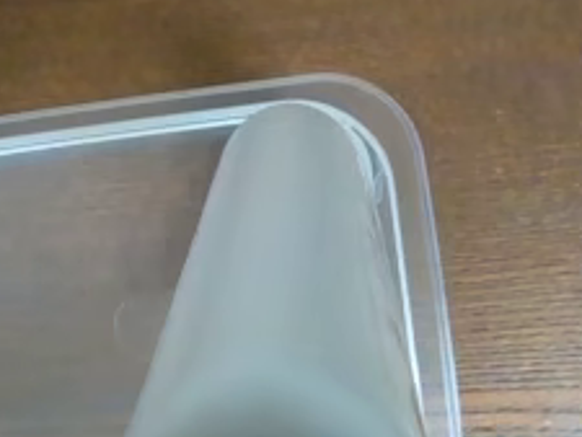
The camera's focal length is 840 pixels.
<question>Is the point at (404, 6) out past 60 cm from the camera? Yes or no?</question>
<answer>No.</answer>
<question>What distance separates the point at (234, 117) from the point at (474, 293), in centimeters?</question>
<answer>About 9 cm.</answer>
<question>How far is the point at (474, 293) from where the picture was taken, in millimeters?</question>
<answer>About 270 mm.</answer>
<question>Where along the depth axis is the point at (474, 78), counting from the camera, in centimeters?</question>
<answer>About 26 cm.</answer>
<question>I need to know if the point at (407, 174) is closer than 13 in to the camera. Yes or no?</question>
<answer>Yes.</answer>
